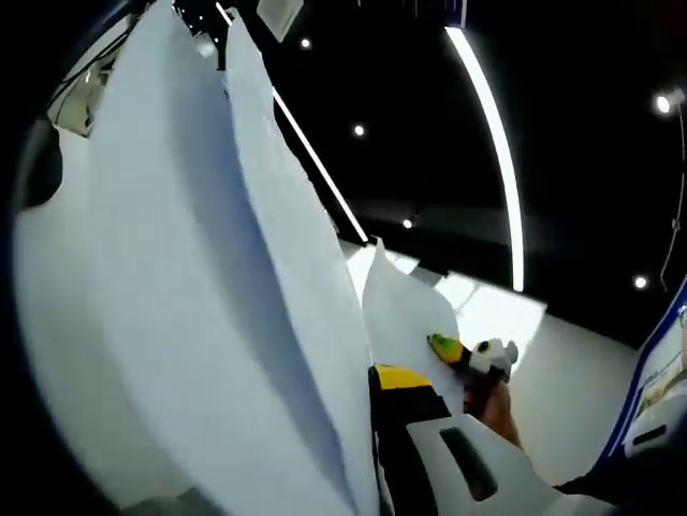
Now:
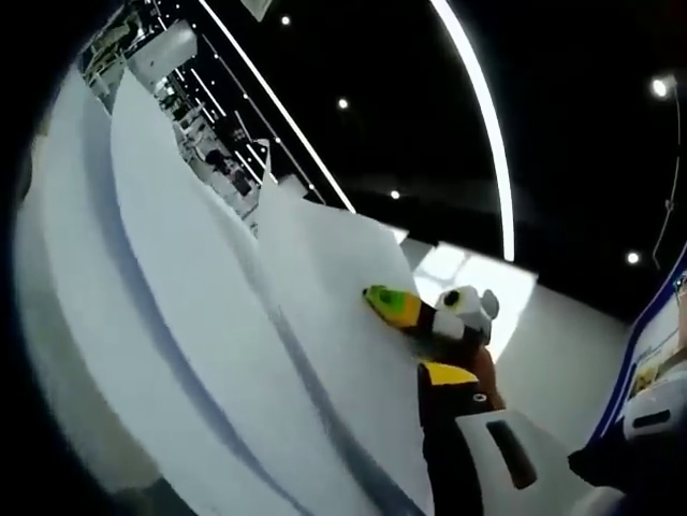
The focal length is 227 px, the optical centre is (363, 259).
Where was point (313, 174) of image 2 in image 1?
[329, 202]
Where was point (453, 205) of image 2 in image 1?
[464, 235]
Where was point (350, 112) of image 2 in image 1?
[366, 139]
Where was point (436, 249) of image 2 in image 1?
[446, 279]
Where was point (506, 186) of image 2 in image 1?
[516, 216]
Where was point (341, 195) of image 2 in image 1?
[354, 221]
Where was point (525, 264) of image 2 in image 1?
[534, 294]
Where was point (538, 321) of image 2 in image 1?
[546, 350]
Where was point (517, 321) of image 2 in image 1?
[526, 350]
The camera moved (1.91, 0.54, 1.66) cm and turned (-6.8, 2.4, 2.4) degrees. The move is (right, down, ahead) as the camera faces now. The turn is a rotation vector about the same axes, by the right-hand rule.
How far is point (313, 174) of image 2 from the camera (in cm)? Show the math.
Match in image 1: (329, 202)
Lens distortion: small
With the camera's turn undone = (329, 202) rotated by (6.8, -2.4, -2.4) degrees = (315, 174)
Disparity in x = 315 - 313 = 2 px, too small to triangulate
Depth ~ 520.7 cm
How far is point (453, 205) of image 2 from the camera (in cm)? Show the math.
Match in image 1: (464, 235)
Lens distortion: too large to triangulate
Depth ~ 297.4 cm
